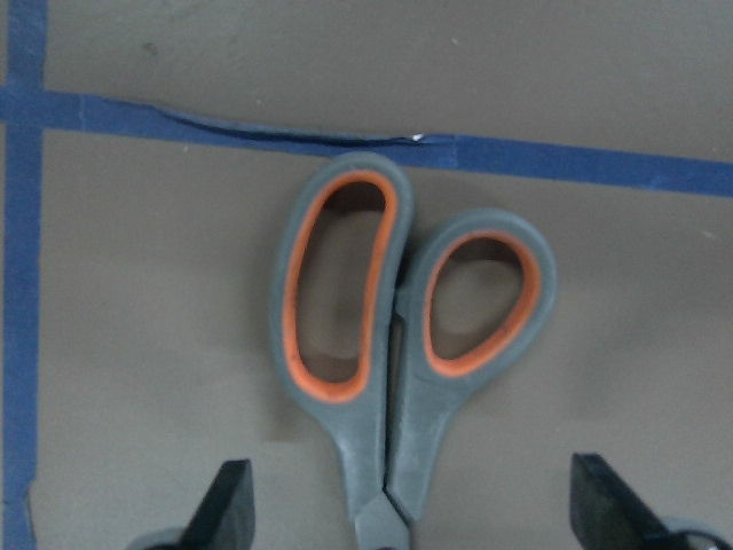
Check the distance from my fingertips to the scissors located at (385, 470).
Around 0.3 inches.
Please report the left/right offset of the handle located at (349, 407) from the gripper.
Left by 0.7 inches.
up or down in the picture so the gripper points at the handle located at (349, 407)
Up.
